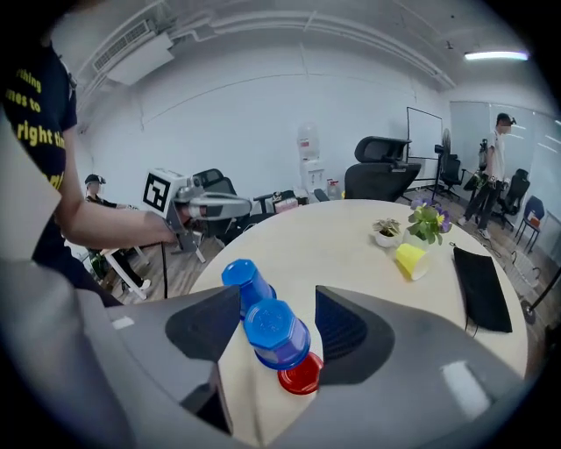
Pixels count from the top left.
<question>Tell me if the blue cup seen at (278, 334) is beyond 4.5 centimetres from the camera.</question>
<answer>yes</answer>
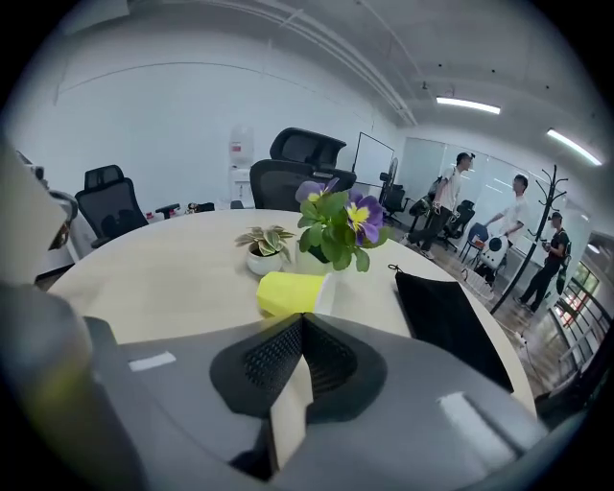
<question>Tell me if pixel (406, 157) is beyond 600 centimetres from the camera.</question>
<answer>no</answer>
